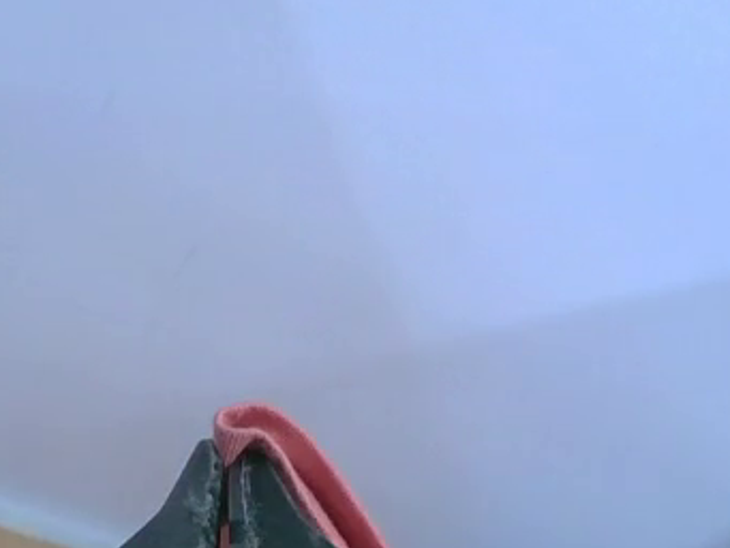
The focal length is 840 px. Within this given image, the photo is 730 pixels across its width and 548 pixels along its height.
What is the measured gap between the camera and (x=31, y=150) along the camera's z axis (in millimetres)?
713

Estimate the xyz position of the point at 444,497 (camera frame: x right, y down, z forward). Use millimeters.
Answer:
(90, 259, 970)

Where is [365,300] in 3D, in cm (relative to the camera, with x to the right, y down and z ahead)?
(-0.2, 2.7, 83.3)

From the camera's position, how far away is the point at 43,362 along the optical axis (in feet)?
2.666

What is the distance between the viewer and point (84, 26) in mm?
675

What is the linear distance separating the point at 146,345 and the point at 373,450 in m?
0.278

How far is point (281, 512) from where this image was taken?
0.351 ft

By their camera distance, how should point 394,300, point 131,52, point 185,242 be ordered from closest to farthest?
1. point 131,52
2. point 185,242
3. point 394,300

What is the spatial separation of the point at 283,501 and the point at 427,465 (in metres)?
0.856

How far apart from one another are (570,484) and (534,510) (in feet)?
0.172

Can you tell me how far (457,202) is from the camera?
796 millimetres

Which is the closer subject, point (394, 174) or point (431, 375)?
point (394, 174)

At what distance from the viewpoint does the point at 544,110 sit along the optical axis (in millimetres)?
765

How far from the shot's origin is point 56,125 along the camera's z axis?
0.707 m

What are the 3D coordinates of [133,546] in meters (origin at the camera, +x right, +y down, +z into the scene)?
(-0.027, 0.031, 0.092)

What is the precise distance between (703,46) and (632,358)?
31.5 centimetres

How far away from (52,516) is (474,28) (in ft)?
2.197

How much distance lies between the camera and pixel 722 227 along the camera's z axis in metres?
0.845

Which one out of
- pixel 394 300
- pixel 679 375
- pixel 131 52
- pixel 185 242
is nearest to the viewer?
pixel 131 52

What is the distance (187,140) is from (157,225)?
8.6 centimetres

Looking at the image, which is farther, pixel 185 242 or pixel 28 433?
pixel 28 433

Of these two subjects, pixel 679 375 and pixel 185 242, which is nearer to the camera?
pixel 185 242

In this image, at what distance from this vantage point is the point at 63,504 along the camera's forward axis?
901 millimetres
